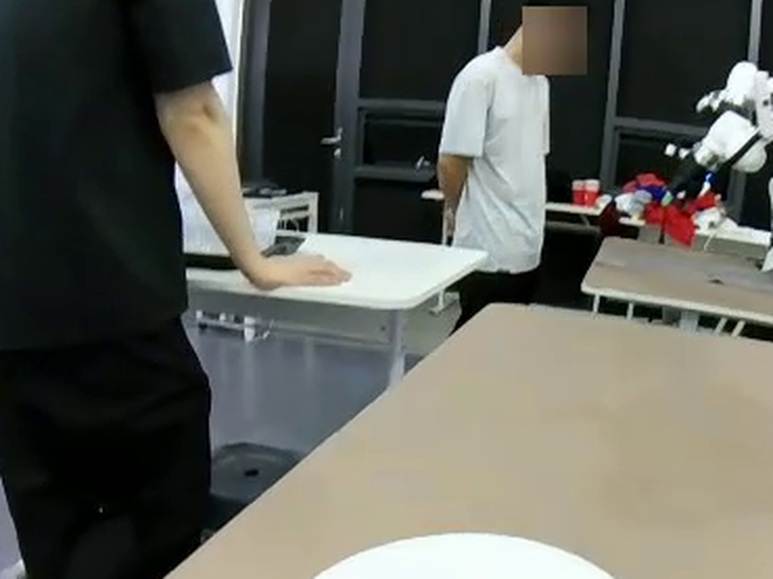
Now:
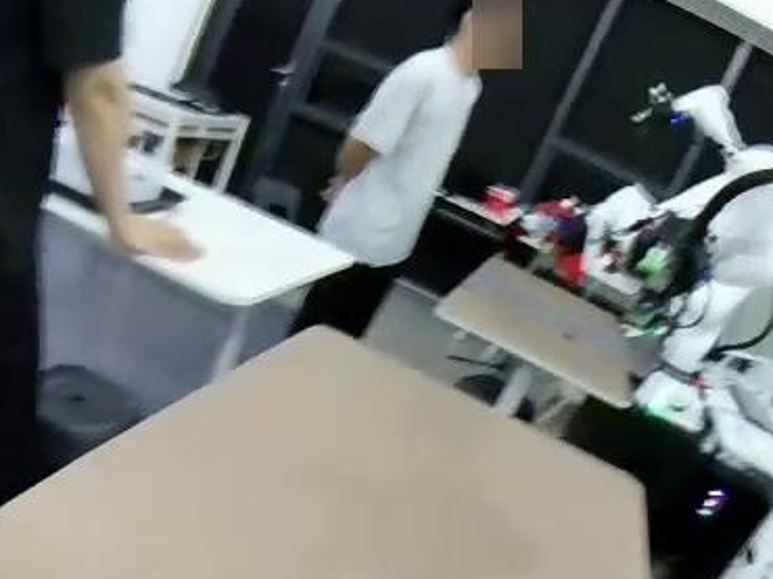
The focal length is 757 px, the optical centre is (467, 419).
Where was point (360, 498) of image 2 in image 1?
[633, 423]
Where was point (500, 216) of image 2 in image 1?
[594, 206]
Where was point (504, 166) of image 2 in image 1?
[578, 162]
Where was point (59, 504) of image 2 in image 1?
[313, 497]
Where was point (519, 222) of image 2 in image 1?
[613, 206]
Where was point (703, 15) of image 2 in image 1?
out of view
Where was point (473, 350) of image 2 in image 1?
hidden
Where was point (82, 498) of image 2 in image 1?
[337, 485]
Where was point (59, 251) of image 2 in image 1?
hidden
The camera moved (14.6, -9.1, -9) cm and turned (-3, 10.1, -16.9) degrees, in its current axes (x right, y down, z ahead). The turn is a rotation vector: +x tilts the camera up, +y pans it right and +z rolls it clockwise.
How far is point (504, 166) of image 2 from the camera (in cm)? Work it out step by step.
In image 1: (578, 162)
Lens distortion: too large to triangulate
Estimated depth ≈ 478.4 cm
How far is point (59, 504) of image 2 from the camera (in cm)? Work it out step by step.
In image 1: (313, 497)
Lens distortion: too large to triangulate
Estimated depth ≈ 57.5 cm
